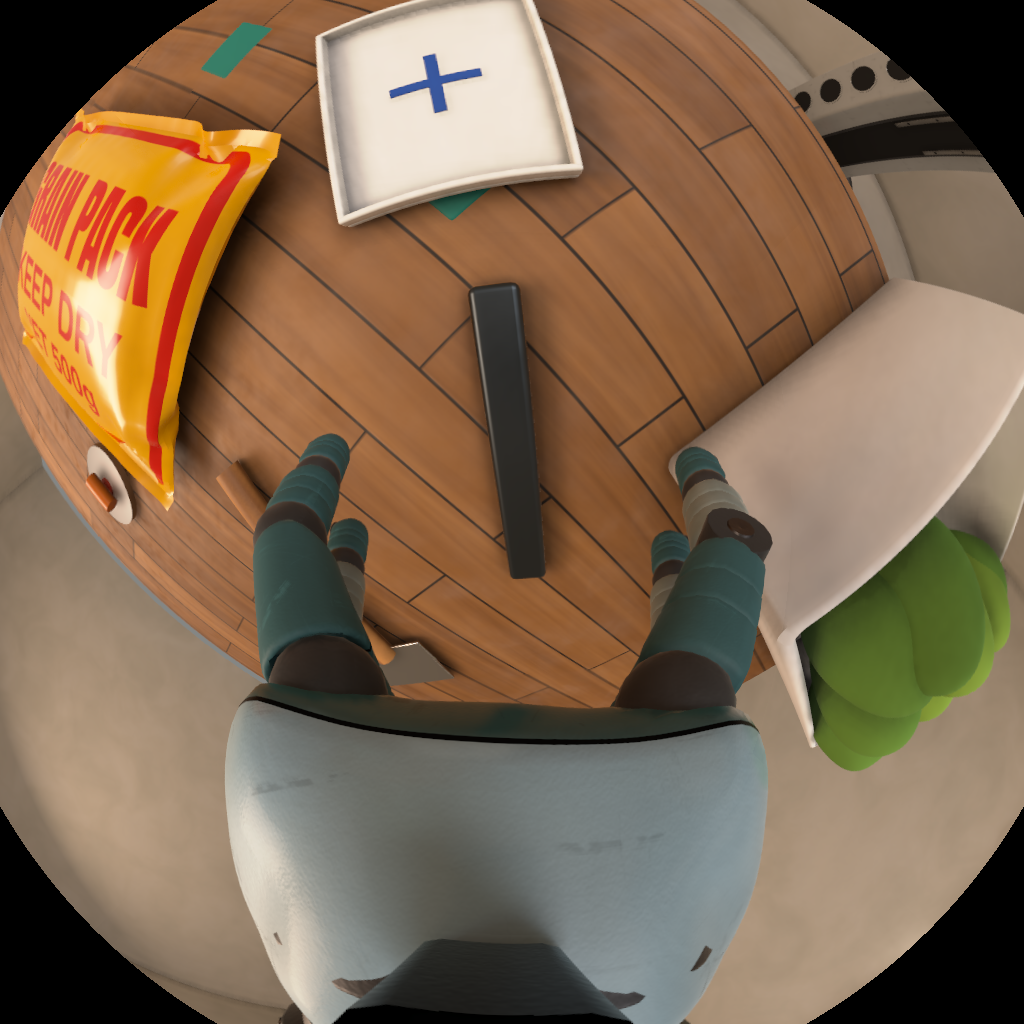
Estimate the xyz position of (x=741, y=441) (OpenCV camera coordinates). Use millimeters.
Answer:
(144, -44, 189)

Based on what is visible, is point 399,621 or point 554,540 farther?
point 399,621

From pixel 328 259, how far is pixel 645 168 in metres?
0.20

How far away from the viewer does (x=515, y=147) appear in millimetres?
124

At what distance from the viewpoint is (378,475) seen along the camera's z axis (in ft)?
0.83

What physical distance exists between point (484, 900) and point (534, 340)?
22.8cm

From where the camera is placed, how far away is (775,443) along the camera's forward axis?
0.17 metres

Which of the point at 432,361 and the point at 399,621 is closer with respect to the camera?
the point at 432,361

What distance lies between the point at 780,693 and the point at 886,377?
1.93 m

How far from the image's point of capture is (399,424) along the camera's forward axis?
0.757 ft

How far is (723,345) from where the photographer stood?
191 millimetres

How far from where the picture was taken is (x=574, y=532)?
0.914 feet

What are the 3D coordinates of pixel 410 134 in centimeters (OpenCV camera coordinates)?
(-5.9, -21.8, 11.6)

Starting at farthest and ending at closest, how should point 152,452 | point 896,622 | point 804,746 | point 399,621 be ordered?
point 804,746 > point 399,621 > point 152,452 > point 896,622

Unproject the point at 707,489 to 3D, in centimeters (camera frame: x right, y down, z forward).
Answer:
(5.3, -0.6, 8.7)

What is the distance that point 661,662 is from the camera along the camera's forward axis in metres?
0.04

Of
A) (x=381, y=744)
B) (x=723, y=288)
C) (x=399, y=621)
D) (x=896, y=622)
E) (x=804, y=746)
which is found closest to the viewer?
(x=381, y=744)

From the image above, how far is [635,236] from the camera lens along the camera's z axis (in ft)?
0.52

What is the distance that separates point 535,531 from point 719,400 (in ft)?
0.54

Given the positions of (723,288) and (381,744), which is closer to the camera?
(381,744)

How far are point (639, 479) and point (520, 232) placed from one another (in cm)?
18.6

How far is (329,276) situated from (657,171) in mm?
214

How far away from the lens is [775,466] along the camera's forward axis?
15.8 cm
